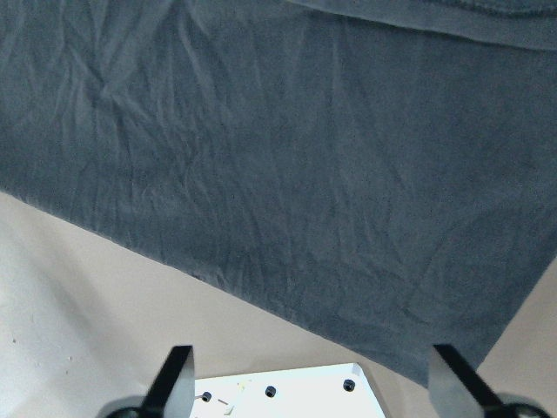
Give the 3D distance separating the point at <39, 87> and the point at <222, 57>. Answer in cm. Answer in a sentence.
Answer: The distance from the point at <39, 87> to the point at <222, 57> is 17 centimetres.
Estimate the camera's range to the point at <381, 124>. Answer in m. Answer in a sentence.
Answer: Relative to the camera, the point at <381, 124> sits at a depth of 0.26 metres.
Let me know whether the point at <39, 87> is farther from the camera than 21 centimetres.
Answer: yep
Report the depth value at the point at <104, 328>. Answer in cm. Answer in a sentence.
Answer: The point at <104, 328> lies at roughly 42 centimetres from the camera.
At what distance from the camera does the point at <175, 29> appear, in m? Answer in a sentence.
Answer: In camera coordinates, the point at <175, 29> has a depth of 0.29 metres.
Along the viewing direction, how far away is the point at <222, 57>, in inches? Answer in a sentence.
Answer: In this image, the depth of the point at <222, 57> is roughly 11 inches.
